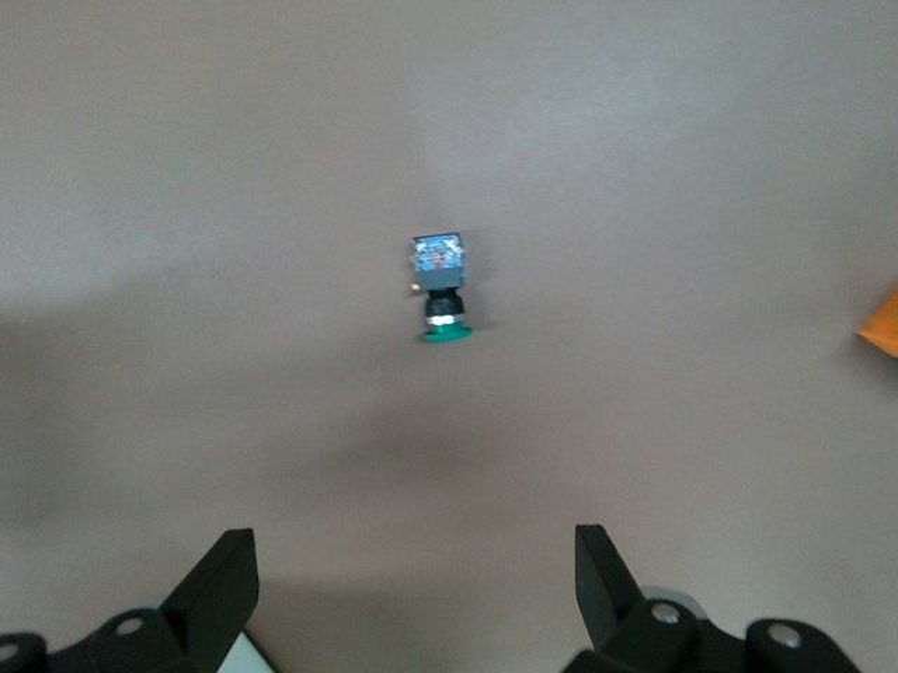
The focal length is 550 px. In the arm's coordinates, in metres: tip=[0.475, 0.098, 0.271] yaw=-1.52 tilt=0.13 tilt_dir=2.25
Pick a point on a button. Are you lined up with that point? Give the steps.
Button: pixel (438, 290)
Going straight down, the gripper lands at: (471, 347)
Offset right in the image ≈ -0.022 m
Offset up in the image ≈ 0.048 m
Image right, in the arm's axes = (cos(yaw), sin(yaw)) = (cos(-1.52), sin(-1.52)) = (0.051, -0.999)
Image up, in the arm's axes = (-sin(yaw), cos(yaw)) = (0.999, 0.051)
Move = offset right × image right + offset up × image up = -0.022 × (0.051, -0.999) + 0.048 × (0.999, 0.051) = (0.047, 0.024) m
Target = tip + move = (0.475, 0.098) + (0.047, 0.024) = (0.522, 0.122) m
Length of the move = √(0.047² + 0.024²) = 0.053 m
Lined up (within 0.02 m)? 0.053 ≥ 0.02, so no
